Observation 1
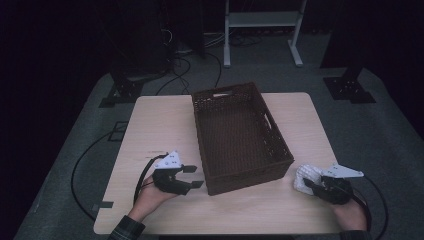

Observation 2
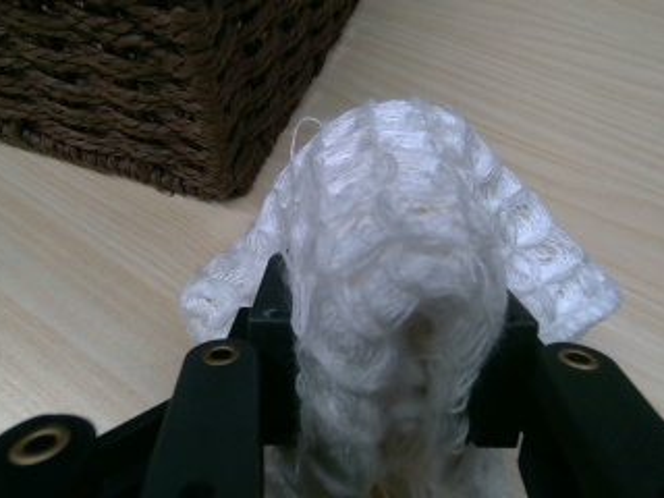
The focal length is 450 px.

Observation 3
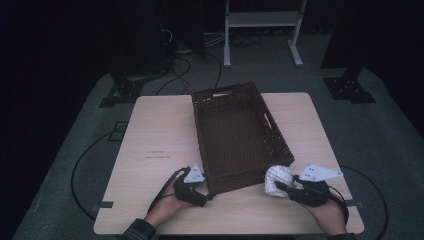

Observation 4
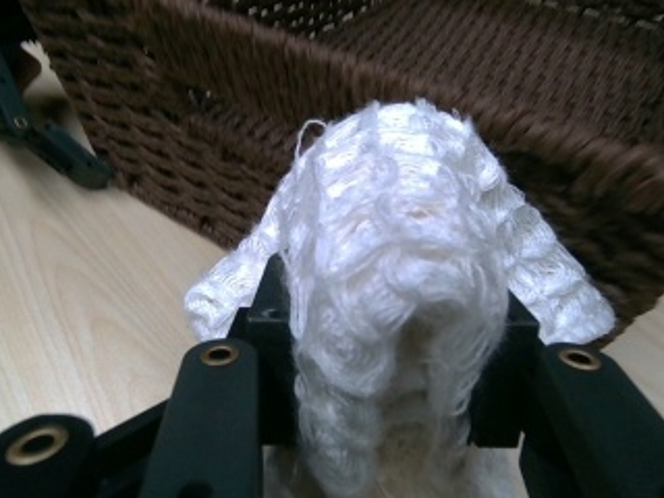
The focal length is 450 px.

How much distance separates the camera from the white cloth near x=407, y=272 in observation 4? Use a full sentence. The photo places the white cloth near x=407, y=272 in observation 4 at a depth of 0.063 m.
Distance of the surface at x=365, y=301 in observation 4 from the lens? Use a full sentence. Seen from the camera, the surface at x=365, y=301 in observation 4 lies at a depth of 0.064 m.
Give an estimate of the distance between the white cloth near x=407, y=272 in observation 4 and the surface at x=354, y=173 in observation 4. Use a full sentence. Measured in 3D, the distance from the white cloth near x=407, y=272 in observation 4 to the surface at x=354, y=173 in observation 4 is 0.023 m.
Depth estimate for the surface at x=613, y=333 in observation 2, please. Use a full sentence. Measured from the camera, the surface at x=613, y=333 in observation 2 is 0.149 m away.
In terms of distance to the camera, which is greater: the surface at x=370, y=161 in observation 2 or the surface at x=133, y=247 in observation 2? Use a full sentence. For the surface at x=370, y=161 in observation 2 versus the surface at x=133, y=247 in observation 2, the deeper object is the surface at x=133, y=247 in observation 2.
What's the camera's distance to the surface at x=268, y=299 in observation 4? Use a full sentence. Along the camera's viewing axis, the surface at x=268, y=299 in observation 4 is 0.079 m out.
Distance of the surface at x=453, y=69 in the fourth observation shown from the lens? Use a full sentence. The distance from the camera to the surface at x=453, y=69 in the fourth observation shown is 0.341 m.
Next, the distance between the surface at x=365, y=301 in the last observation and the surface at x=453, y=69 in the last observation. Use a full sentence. distance from the surface at x=365, y=301 in the last observation to the surface at x=453, y=69 in the last observation is roughly 0.324 m
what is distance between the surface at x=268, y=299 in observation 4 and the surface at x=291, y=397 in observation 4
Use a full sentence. The surface at x=268, y=299 in observation 4 and the surface at x=291, y=397 in observation 4 are 0.017 m apart.
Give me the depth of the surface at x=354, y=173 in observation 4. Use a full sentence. As far as I can tell, the surface at x=354, y=173 in observation 4 is 0.078 m from the camera.
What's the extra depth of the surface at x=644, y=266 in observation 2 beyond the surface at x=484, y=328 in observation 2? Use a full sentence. Seen from the camera, the surface at x=644, y=266 in observation 2 lies further off than the surface at x=484, y=328 in observation 2 by about 0.095 m.
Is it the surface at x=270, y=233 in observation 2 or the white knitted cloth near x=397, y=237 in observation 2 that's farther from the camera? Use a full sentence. Between the white knitted cloth near x=397, y=237 in observation 2 and the surface at x=270, y=233 in observation 2, the one that lies farther from the camera is the surface at x=270, y=233 in observation 2.
